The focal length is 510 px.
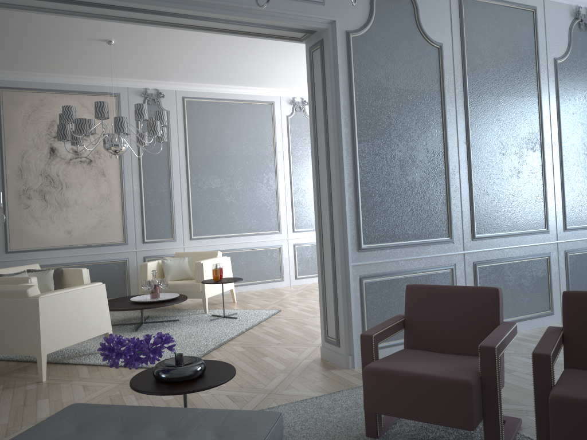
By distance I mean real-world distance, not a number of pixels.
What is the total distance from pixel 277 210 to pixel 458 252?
368 cm

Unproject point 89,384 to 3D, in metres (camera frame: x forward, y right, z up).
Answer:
(3.21, -1.29, -1.10)

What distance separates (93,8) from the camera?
2773 mm

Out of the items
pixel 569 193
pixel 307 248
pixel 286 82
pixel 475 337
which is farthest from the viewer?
pixel 307 248

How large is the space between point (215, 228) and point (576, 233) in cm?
415

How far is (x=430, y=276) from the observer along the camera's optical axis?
3.56 metres

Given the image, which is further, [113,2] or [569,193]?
[569,193]

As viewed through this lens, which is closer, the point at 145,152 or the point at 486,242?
the point at 486,242

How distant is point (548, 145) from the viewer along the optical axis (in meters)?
4.15

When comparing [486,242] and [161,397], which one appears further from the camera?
[486,242]

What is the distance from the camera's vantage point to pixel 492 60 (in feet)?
12.8

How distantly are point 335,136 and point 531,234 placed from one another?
1905 mm

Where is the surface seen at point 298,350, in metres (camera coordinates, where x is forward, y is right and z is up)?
(3.74, 0.04, -1.03)

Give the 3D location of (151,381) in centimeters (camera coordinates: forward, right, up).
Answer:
(196, -55, -66)

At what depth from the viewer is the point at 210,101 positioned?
263 inches

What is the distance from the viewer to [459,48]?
3.75 meters

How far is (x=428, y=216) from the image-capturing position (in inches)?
141

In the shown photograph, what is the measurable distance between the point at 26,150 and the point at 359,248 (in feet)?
14.1

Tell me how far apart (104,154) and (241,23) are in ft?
11.8

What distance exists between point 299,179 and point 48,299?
4295 mm

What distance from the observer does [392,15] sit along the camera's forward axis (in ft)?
11.4

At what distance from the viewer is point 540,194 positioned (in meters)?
4.09

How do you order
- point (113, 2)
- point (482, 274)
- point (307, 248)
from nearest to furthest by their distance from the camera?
1. point (113, 2)
2. point (482, 274)
3. point (307, 248)
